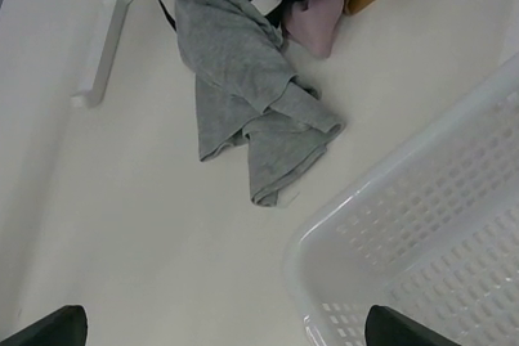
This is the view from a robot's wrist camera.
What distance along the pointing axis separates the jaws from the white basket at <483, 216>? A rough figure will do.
0.18 meters

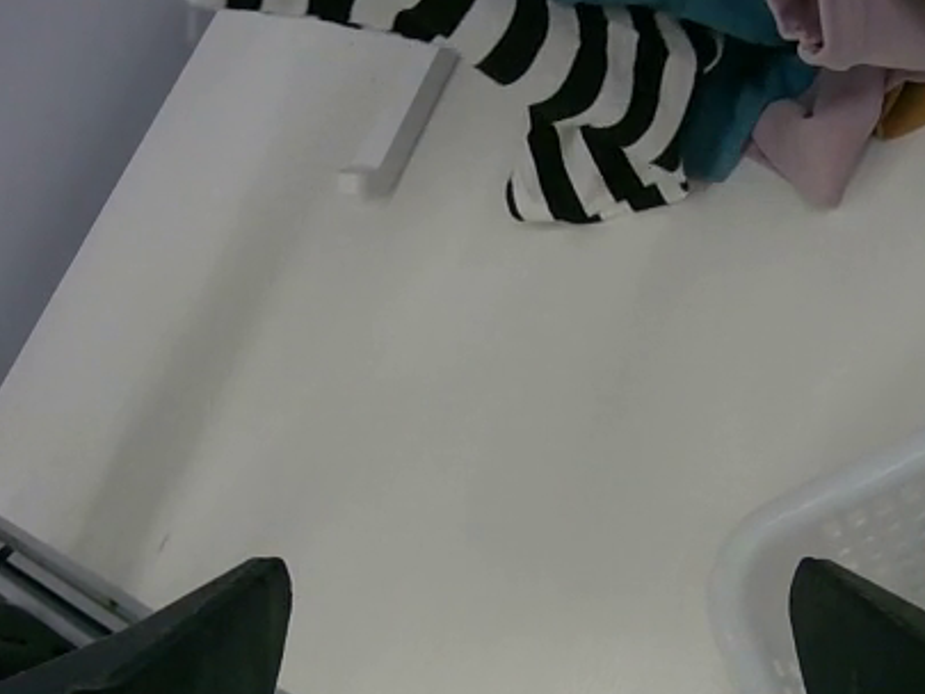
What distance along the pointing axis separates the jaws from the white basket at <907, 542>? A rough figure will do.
0.12 meters

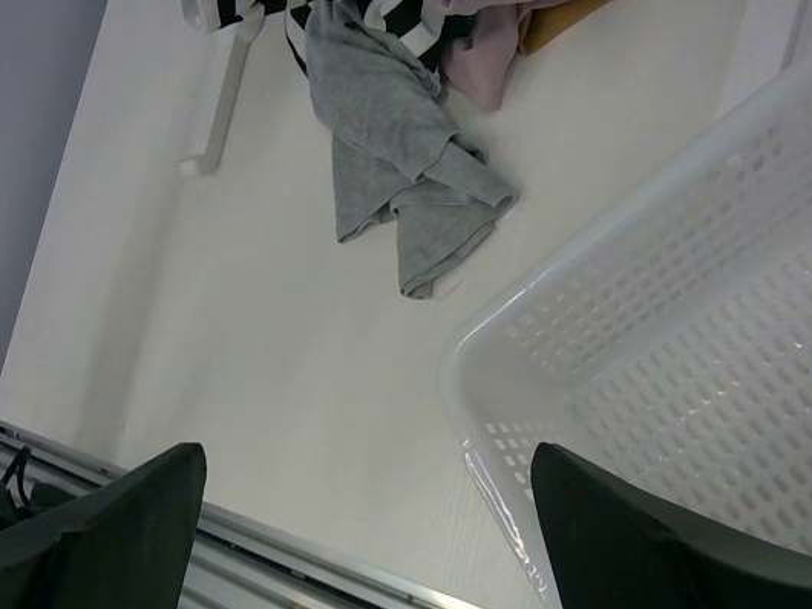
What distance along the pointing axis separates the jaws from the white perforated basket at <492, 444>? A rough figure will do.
0.10 meters

